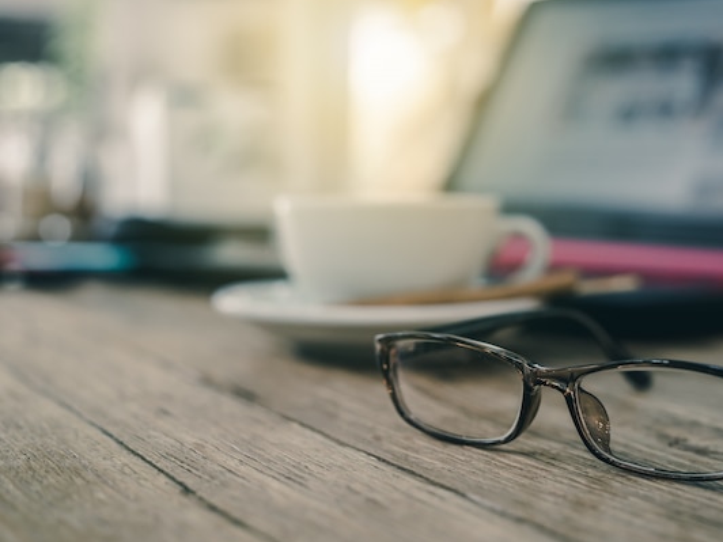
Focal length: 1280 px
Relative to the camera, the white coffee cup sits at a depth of 20 inches.
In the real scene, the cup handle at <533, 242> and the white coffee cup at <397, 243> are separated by 3 inches, point to point.
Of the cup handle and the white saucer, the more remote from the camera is the cup handle.
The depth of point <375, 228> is 20 inches.
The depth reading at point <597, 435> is 15 inches.
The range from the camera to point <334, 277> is 21 inches.
